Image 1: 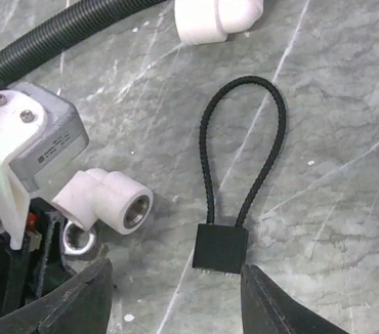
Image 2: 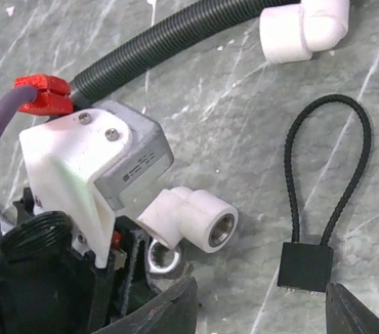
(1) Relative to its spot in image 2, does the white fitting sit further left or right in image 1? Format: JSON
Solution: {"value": "left"}
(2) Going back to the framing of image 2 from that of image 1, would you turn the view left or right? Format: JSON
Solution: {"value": "left"}
